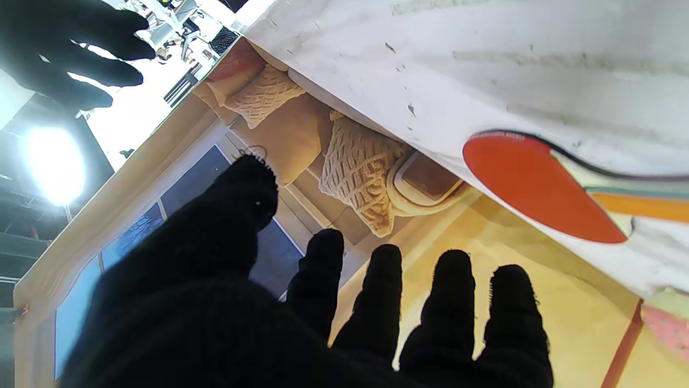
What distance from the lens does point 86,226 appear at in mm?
913

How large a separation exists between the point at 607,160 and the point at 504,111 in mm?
75

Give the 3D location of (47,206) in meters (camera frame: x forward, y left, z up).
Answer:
(2.938, 3.003, -0.098)

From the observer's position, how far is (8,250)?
7.843 ft

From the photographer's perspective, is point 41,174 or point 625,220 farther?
point 41,174

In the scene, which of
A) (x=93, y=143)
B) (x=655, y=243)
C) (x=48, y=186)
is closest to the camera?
(x=655, y=243)

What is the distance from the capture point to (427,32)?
0.22m

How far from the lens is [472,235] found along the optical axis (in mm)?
438

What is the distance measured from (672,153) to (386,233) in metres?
0.36

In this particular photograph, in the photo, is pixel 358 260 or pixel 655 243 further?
pixel 358 260

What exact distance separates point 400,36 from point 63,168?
4.42 meters

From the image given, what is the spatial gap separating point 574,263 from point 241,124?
0.77m

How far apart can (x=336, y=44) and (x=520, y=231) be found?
35.4cm

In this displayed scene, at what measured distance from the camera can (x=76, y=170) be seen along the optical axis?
339.9 centimetres

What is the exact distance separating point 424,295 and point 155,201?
76.0 centimetres

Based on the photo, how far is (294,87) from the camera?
78.2cm

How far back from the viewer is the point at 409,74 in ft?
0.94

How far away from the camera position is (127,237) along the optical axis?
0.80m

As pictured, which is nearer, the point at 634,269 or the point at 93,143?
the point at 634,269

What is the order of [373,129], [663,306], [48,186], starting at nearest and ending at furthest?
1. [663,306]
2. [373,129]
3. [48,186]

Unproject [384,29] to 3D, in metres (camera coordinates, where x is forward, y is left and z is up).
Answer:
(0.258, -0.036, 0.147)

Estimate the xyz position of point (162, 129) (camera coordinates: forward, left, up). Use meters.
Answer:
(0.913, 0.563, 0.212)

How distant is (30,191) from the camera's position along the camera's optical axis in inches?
113.23
